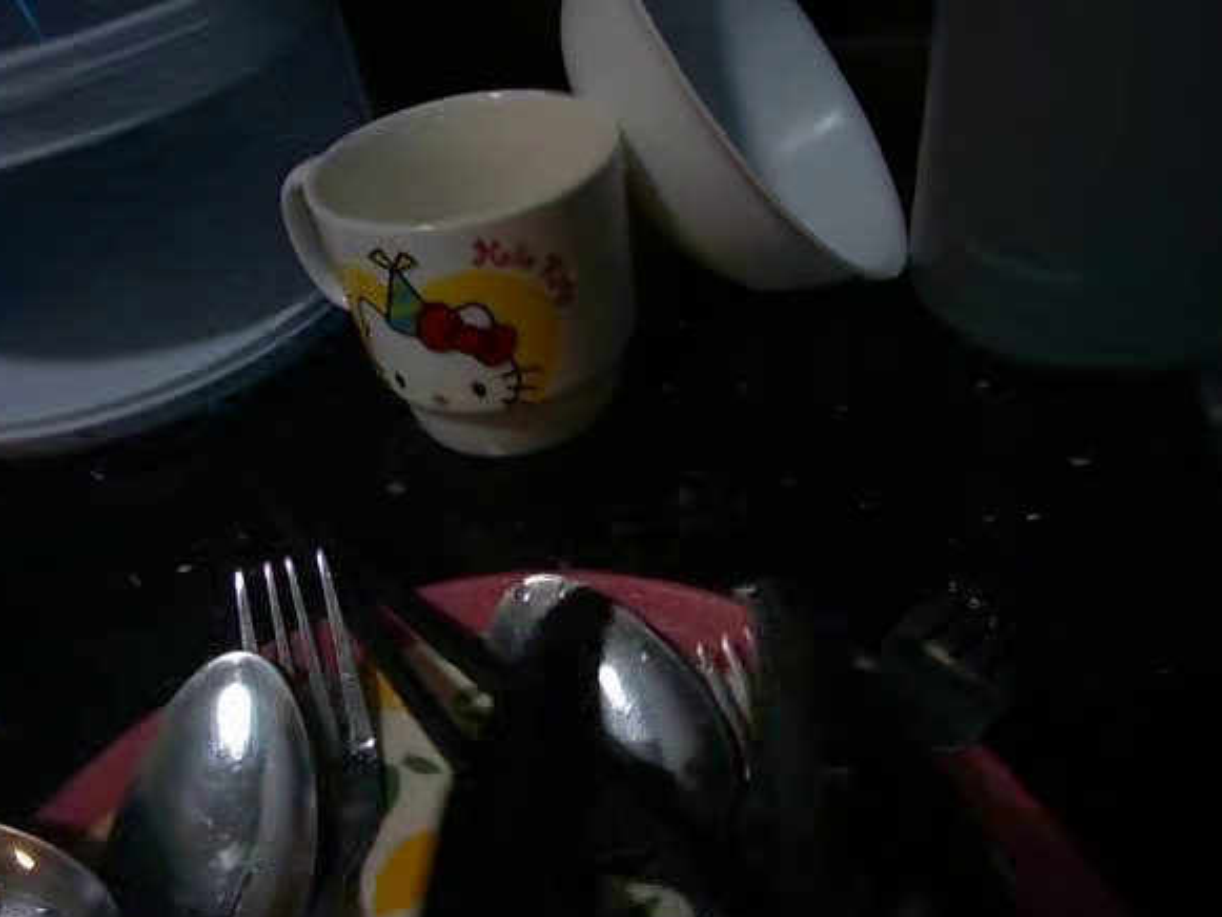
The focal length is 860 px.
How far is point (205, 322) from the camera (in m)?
0.304
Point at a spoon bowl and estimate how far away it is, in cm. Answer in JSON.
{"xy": [653, 703], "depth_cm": 15.6}
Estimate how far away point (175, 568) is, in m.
0.250
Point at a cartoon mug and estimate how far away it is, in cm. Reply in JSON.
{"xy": [476, 263], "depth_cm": 21.1}
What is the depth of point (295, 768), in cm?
17.2
